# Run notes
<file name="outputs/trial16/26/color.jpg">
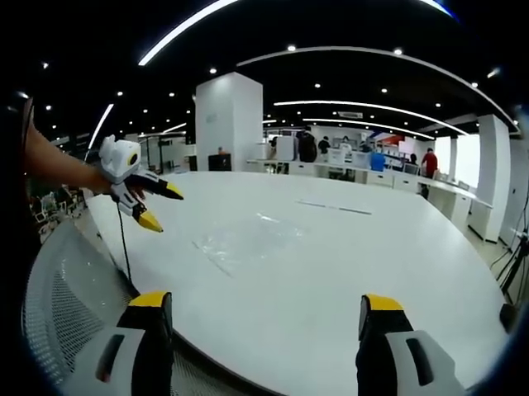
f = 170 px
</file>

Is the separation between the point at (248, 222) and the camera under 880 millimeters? yes
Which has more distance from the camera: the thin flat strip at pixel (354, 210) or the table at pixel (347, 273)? the thin flat strip
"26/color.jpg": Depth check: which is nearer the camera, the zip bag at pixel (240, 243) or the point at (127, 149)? the point at (127, 149)
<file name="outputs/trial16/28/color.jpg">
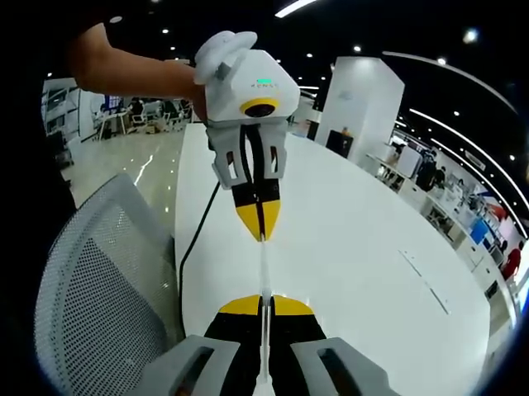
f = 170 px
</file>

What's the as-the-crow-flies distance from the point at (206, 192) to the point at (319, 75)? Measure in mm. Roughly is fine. around 5286 millimeters
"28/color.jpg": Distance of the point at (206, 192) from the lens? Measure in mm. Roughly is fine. around 451 millimeters
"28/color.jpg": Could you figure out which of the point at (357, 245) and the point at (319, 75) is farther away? the point at (319, 75)
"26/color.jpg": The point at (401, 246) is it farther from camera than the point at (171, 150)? no
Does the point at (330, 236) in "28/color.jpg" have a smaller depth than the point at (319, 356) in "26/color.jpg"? no
